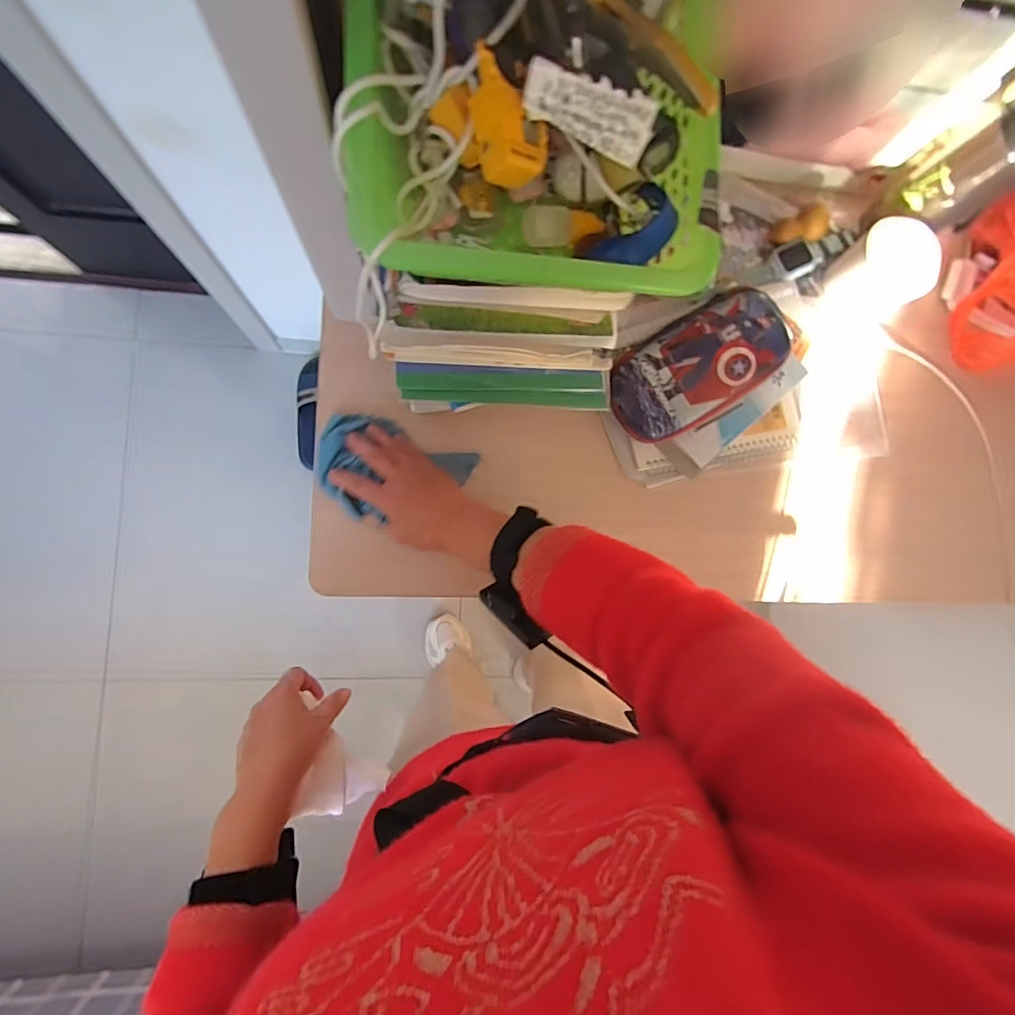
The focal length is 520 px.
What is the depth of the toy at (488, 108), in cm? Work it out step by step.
Endpoints: (460, 83), (531, 183)
Actual size ≈ 7.1 cm
Apparent size = sqrt((531 - 460)^2 + (183 - 83)^2) = 123 px
Distance from the camera = focal length * actual size / apparent size = 520 * 7.1 / 123 = 30.0 cm
